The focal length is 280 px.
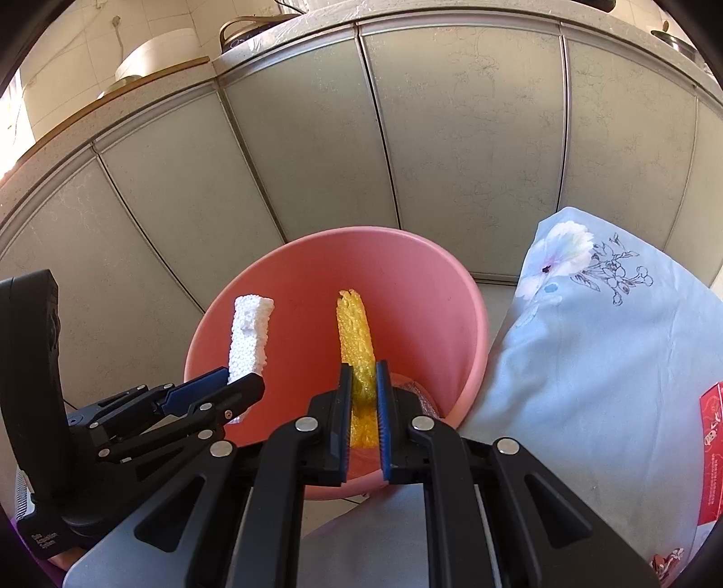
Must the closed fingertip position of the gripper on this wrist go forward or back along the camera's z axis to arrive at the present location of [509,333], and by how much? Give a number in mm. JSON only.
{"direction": "forward", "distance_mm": 26}

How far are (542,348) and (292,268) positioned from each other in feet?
0.74

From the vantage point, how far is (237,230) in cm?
66.9

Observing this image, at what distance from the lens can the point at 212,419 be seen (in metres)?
0.11

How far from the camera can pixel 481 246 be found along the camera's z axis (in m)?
0.67

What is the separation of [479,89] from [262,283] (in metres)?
0.51

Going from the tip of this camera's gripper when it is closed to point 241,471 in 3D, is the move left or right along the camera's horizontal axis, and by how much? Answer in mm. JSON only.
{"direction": "left", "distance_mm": 34}

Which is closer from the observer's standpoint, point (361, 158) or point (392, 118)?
point (392, 118)

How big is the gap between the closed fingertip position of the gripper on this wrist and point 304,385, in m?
0.23

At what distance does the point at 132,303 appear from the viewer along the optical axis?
0.41m

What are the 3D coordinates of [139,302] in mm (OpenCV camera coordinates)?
(-441, 8, 422)

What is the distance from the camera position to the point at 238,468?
60mm

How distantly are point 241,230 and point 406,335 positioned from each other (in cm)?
57.6

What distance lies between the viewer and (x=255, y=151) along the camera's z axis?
631 mm

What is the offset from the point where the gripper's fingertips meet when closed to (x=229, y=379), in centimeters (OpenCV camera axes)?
(-9.3, 1.9, 4.1)

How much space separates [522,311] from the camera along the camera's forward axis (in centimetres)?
17.9

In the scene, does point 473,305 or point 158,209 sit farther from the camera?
point 158,209

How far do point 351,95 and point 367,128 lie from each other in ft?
0.28

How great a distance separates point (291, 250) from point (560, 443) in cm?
26.3

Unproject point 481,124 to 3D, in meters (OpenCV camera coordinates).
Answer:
(0.237, -0.347, 0.437)

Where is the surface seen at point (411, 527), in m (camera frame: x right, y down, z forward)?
(0.023, 0.105, 0.095)

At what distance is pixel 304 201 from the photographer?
726 mm

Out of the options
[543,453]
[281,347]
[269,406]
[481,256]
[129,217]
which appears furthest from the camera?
[481,256]

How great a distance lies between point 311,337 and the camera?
12.42 inches

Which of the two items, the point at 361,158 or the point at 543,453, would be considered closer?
the point at 543,453

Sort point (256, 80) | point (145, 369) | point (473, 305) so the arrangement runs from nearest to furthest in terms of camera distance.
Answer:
point (473, 305)
point (145, 369)
point (256, 80)

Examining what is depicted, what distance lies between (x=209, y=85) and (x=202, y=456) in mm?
773
